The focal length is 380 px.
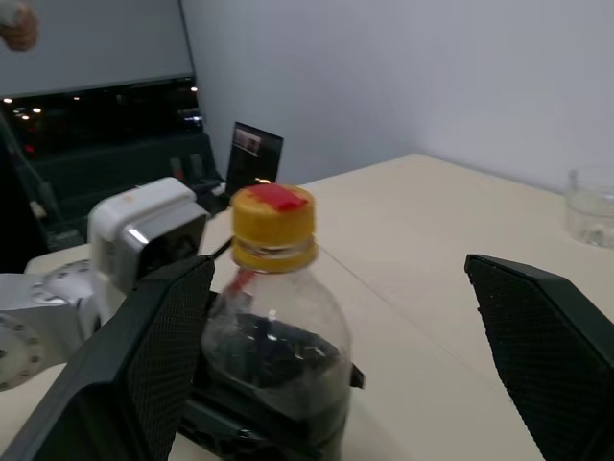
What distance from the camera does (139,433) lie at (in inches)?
2.47

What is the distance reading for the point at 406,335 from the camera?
0.36 metres

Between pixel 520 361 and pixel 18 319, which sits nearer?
pixel 520 361

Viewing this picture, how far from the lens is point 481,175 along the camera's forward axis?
0.71 meters

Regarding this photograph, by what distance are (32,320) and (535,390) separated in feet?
0.82

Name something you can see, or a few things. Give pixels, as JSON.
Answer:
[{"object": "bottle", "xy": [273, 327]}]

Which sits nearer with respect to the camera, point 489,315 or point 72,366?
point 72,366

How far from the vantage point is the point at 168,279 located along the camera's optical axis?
76 millimetres

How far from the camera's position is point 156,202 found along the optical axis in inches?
6.54

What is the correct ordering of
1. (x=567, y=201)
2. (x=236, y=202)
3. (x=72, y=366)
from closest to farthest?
(x=72, y=366)
(x=236, y=202)
(x=567, y=201)

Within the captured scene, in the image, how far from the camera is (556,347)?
67 mm

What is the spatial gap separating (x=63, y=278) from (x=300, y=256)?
0.18 meters

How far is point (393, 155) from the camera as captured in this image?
2.957 ft

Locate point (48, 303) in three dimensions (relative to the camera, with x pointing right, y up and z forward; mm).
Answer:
(-146, -43, 217)

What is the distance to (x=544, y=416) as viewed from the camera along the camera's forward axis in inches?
2.81

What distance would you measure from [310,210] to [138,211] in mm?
76

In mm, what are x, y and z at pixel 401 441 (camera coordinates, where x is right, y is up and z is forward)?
(69, -149, 268)

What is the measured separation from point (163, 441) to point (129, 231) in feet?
0.34
